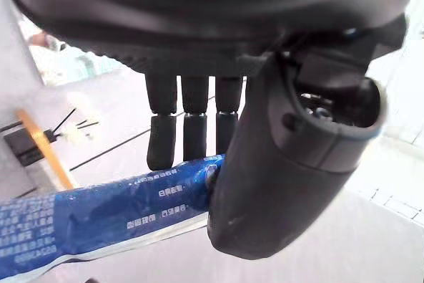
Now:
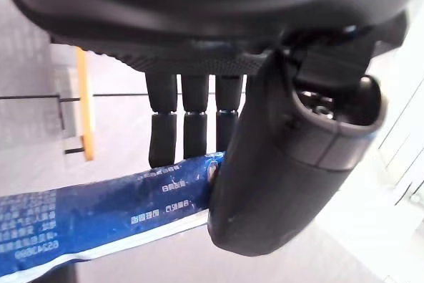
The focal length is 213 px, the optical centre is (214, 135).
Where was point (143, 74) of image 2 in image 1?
moved
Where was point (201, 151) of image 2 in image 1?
on the gripper
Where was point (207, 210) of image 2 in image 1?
on the gripper
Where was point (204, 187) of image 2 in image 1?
on the gripper
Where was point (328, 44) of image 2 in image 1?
on the gripper
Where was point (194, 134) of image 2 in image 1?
on the gripper
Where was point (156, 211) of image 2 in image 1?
on the gripper
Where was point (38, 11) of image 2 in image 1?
on the gripper
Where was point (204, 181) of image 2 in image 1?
on the gripper
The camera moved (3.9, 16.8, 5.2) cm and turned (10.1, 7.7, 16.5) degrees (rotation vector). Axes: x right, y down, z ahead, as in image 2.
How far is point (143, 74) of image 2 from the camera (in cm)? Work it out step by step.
In image 1: it moved, so can't triangulate
Estimated depth ~ 4.9 cm
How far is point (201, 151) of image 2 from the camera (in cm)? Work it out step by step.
In image 1: it moves with the camera, so can't triangulate
Estimated depth ~ 6.8 cm
